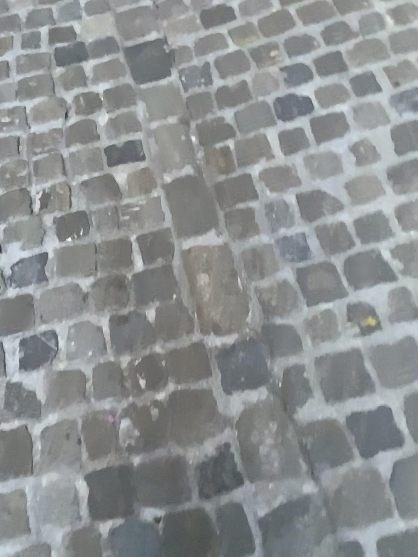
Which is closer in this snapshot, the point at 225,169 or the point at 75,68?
the point at 225,169

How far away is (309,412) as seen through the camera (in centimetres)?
119

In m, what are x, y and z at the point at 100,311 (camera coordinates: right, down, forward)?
(-0.24, 0.07, 1.35)

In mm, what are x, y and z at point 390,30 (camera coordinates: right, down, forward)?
(494, -676, 1666)

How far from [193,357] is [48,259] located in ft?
1.41

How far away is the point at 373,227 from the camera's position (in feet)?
4.50

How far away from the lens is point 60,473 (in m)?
1.18

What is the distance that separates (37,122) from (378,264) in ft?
3.26

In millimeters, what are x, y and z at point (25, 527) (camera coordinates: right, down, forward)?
(-338, 460, 1129)

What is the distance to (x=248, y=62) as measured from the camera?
169 cm

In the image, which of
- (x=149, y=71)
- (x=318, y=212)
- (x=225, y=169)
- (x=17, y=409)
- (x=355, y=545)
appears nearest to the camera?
(x=355, y=545)

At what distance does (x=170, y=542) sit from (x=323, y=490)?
292mm

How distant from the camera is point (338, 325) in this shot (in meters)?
1.27

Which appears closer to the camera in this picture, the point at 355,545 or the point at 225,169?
the point at 355,545

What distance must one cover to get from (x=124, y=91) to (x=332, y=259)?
0.79 metres

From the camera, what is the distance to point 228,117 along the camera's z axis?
1.60 metres

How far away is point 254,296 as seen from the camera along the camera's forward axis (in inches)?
52.6

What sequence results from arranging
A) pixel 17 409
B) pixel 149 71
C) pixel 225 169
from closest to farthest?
pixel 17 409
pixel 225 169
pixel 149 71

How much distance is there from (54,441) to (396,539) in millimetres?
658

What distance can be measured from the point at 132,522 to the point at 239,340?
0.41 metres

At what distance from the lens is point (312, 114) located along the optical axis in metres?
1.56

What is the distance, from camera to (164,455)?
1180mm
